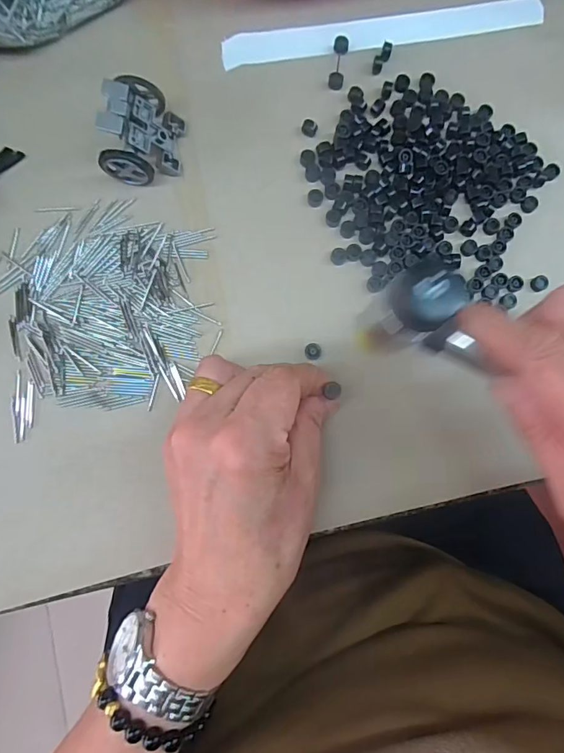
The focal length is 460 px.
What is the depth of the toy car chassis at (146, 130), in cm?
25.3
